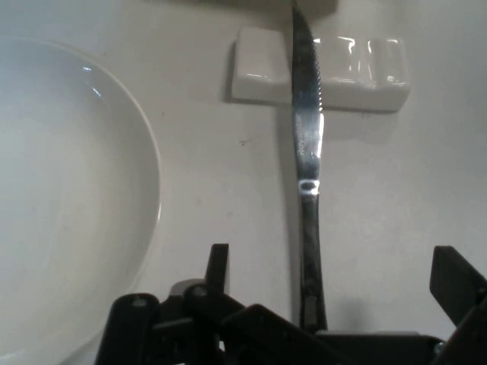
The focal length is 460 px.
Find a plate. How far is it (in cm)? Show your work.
Pixel: (80, 204)
Endpoints: (79, 54), (79, 347)
Size in pixels = 347 − 54 = 293 px
Real size ≈ 14.8 cm
Depth = focal length × real size ÷ size in pixels = 460 × 14.8 ÷ 293 = 23.2 cm
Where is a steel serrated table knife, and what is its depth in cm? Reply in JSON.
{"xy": [308, 122], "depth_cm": 25.2}
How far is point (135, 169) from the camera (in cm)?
24.4
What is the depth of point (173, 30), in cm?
29.1
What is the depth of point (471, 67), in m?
0.295
